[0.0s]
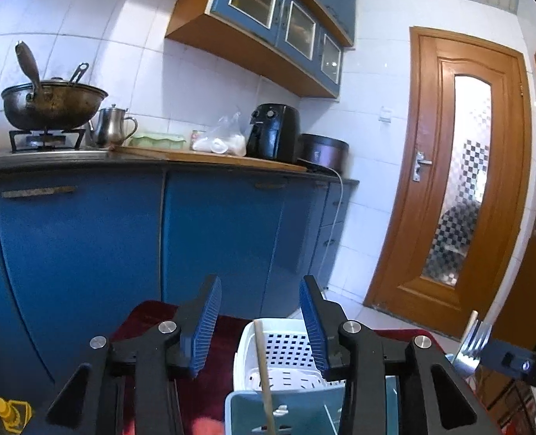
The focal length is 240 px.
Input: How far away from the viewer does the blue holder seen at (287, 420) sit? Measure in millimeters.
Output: About 122 mm
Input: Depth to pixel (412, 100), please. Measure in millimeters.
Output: About 1146 mm
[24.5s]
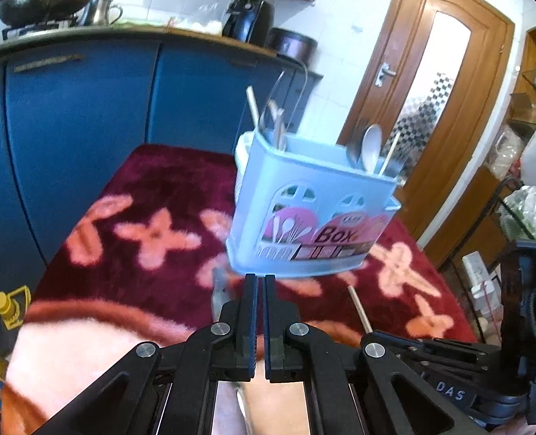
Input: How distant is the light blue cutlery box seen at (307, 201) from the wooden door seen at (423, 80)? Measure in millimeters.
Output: About 1531 mm
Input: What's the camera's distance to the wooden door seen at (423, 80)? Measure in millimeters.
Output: About 1083 mm
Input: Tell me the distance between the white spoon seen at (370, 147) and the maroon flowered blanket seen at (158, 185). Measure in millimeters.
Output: About 294 mm
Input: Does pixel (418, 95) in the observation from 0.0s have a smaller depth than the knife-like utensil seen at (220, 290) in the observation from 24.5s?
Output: No
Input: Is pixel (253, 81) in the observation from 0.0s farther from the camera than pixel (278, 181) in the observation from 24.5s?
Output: Yes
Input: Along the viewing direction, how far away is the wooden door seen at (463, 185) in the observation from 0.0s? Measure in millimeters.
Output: About 1044 mm
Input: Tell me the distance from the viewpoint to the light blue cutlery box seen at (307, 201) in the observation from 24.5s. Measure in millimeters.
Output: About 208 mm
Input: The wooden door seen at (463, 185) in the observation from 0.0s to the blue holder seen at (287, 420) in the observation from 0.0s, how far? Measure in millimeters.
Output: About 1476 mm
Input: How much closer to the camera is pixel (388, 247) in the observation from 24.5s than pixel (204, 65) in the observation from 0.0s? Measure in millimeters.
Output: 581 mm
